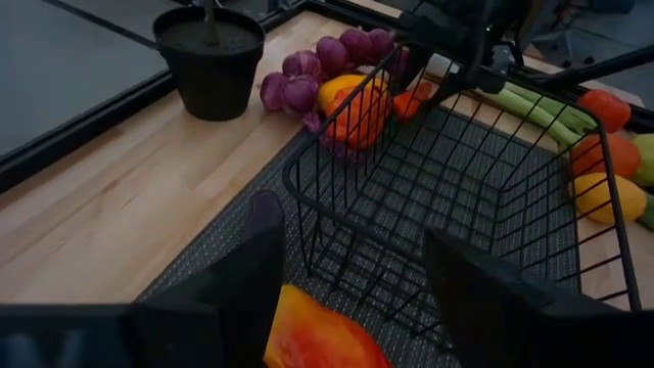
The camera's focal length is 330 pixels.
### With the carrot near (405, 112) as the goal, is the required motion of the yellow fruit near (632, 214) to the left or to the right in the image?
left

### Which vertical direction in the frame gets the yellow fruit near (632, 214) over to the carrot?
up

